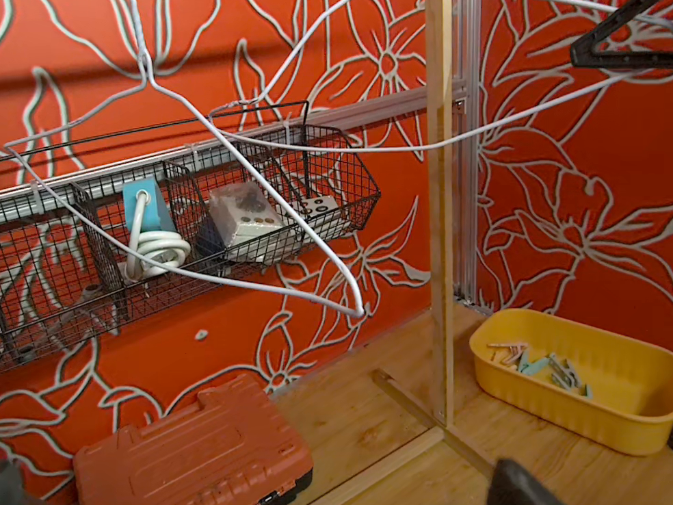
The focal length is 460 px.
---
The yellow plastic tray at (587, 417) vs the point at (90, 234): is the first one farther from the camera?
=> yes
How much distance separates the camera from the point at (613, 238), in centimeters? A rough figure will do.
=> The point at (613, 238) lies at roughly 83 centimetres from the camera.
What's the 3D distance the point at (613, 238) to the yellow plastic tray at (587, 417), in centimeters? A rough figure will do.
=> In the real scene, the point at (613, 238) and the yellow plastic tray at (587, 417) are separated by 30 centimetres, point to point.
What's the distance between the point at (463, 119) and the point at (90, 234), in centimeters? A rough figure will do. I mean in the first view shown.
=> The segment joining the point at (463, 119) and the point at (90, 234) has a length of 70 centimetres.
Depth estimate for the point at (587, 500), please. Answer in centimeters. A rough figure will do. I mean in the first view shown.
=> The image puts the point at (587, 500) at a depth of 60 centimetres.
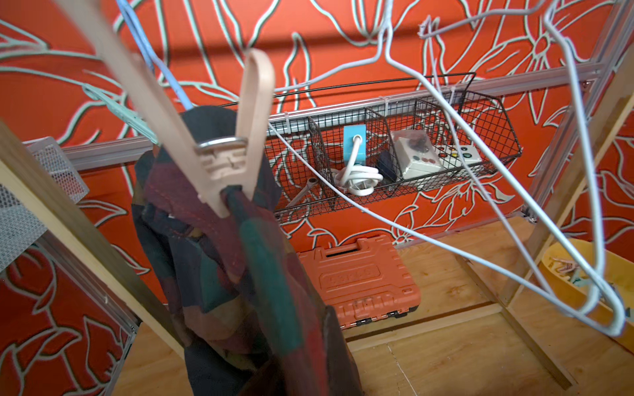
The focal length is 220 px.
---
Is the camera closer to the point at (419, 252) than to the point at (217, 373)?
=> no
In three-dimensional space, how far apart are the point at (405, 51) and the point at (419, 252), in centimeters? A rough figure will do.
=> The point at (405, 51) and the point at (419, 252) sit about 48 centimetres from each other.
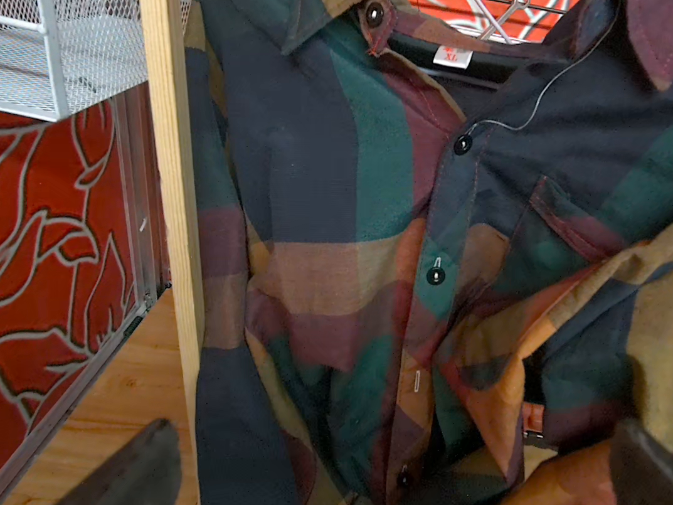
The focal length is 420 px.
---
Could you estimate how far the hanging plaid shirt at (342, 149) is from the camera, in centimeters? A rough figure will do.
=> From the viewpoint of this photo, the hanging plaid shirt at (342, 149) is 27 centimetres away.
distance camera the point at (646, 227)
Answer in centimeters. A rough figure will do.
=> Along the camera's viewing axis, the point at (646, 227) is 19 centimetres out.
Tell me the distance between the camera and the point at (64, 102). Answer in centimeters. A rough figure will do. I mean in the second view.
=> The depth at the point at (64, 102) is 34 centimetres.
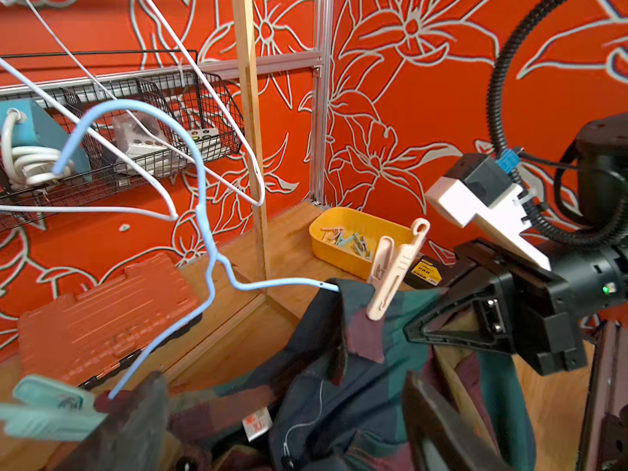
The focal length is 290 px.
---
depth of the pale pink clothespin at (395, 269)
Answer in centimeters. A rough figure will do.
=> The pale pink clothespin at (395, 269) sits 21 centimetres from the camera.
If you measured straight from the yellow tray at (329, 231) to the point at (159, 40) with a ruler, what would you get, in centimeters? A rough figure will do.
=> The yellow tray at (329, 231) and the point at (159, 40) sit about 54 centimetres from each other.
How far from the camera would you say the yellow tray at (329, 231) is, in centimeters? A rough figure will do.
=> The distance from the camera to the yellow tray at (329, 231) comes out to 78 centimetres.
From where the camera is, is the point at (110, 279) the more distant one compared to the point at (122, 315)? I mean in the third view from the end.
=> no
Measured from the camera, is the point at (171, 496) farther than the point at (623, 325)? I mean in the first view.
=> no
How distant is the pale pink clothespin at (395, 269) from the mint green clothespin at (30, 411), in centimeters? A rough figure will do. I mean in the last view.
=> The pale pink clothespin at (395, 269) lies at a distance from the mint green clothespin at (30, 411) of about 22 centimetres.
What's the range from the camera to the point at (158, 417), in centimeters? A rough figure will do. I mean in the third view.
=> Along the camera's viewing axis, the point at (158, 417) is 50 centimetres out.
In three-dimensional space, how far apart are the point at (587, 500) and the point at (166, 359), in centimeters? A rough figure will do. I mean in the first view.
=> Measured point to point, the point at (587, 500) and the point at (166, 359) are 54 centimetres apart.
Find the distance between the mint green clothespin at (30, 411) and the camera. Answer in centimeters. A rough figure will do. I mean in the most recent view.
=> From the lens, the mint green clothespin at (30, 411) is about 13 centimetres away.
